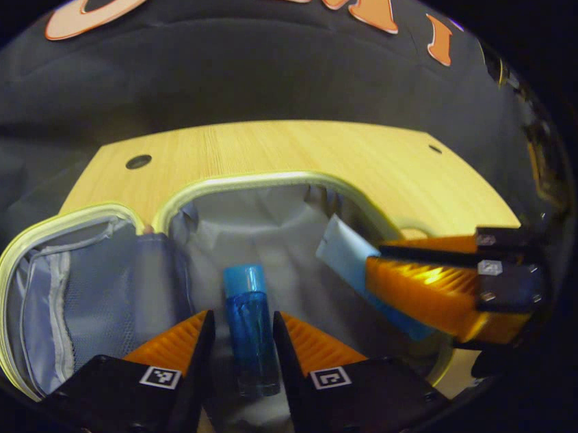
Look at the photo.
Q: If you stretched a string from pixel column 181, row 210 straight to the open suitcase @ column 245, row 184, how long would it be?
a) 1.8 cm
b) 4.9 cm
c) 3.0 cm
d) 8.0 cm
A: d)
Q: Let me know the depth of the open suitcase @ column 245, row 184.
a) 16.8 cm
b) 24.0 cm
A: b)
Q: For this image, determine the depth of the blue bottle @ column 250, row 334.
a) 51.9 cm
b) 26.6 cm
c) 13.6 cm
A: c)
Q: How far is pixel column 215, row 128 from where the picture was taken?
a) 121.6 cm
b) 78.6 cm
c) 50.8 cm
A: c)
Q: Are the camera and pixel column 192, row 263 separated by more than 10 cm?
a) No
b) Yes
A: b)
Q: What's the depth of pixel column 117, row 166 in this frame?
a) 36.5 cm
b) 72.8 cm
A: a)
